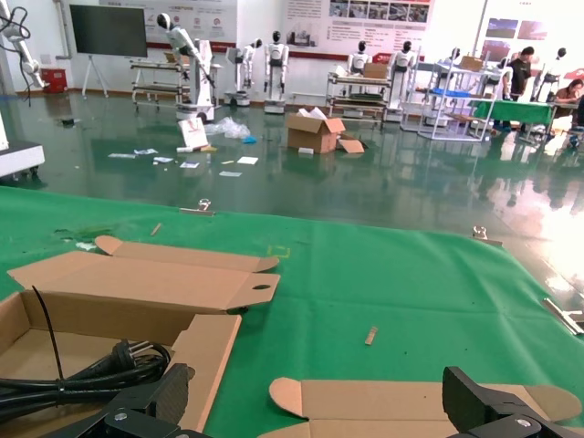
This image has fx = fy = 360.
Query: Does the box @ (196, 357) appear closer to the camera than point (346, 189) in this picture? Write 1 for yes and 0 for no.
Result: 1
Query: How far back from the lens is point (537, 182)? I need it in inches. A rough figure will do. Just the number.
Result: 150
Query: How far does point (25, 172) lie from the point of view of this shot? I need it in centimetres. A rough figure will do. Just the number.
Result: 285
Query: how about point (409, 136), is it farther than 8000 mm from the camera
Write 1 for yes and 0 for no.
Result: 0
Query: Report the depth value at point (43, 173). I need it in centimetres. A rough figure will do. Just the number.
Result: 307
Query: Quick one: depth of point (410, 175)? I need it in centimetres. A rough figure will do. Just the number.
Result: 381
